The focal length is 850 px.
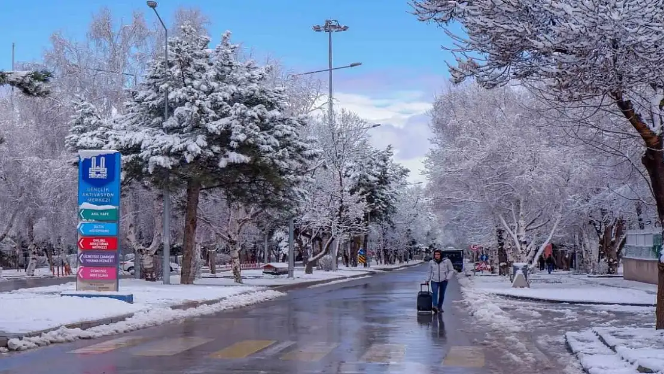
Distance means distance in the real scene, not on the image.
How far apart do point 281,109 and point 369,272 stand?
113 feet

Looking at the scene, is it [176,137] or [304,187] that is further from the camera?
[304,187]

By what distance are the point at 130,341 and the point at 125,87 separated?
27.3m

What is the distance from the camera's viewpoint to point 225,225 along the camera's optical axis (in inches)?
1774

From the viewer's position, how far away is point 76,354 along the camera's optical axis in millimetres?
13562

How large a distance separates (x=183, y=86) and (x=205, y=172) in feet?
11.8

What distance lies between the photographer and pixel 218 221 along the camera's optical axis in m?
45.3

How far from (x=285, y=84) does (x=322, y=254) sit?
13.1 metres

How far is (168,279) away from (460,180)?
15.0m

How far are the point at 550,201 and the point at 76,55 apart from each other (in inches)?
942

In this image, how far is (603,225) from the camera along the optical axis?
5131 centimetres

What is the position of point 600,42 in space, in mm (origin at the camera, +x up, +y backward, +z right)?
(2090, -12336, 3874)

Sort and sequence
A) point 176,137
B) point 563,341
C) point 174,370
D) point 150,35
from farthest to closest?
point 150,35
point 176,137
point 563,341
point 174,370

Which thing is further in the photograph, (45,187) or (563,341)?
(45,187)

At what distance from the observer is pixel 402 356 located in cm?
1343

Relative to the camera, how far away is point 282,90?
36781 mm

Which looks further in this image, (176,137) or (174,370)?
(176,137)

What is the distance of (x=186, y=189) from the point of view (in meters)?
39.4

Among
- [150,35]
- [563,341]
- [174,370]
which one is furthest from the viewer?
[150,35]

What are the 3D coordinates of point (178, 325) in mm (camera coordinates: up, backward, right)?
(-3096, -19062, -3423)

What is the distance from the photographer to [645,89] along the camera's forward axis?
51.9ft

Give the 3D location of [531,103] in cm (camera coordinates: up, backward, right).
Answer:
(349, -3588, 838)

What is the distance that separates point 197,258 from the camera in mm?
44719
